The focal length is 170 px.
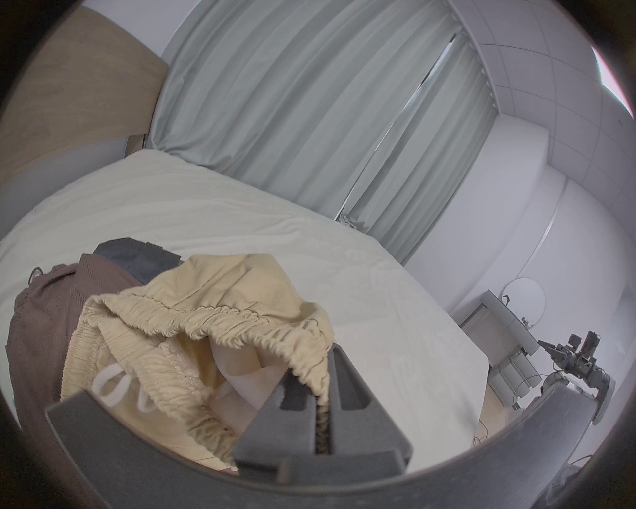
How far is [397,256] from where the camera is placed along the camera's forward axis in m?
2.01

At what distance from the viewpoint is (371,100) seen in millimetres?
897

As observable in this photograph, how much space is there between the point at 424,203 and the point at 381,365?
1.84 metres

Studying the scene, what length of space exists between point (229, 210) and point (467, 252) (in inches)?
96.31

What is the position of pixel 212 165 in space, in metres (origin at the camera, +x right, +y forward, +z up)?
(-0.611, 0.829, 0.515)

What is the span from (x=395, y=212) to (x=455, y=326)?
3.919 feet

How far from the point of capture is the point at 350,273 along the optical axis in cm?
67.5

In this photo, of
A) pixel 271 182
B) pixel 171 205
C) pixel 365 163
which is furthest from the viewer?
pixel 365 163

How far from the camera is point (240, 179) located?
968 millimetres

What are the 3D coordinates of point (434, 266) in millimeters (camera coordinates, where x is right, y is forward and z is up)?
(1501, 1952, -151)

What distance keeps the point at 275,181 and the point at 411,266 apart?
1981 millimetres

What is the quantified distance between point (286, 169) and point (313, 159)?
0.19 m

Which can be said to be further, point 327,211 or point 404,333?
point 327,211

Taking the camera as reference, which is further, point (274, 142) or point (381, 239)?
point (381, 239)

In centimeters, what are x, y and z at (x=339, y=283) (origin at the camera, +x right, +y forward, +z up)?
(7.2, 56.1, -9.5)

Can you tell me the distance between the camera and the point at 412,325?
57.1 cm

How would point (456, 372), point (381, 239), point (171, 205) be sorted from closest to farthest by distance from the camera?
1. point (171, 205)
2. point (456, 372)
3. point (381, 239)

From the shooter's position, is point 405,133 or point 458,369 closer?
point 458,369

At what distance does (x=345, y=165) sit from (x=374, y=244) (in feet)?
2.34

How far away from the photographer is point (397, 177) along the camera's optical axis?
4.381 ft

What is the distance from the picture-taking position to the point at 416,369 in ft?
1.24

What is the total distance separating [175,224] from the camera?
34.4 centimetres

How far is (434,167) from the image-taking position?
1.42 metres
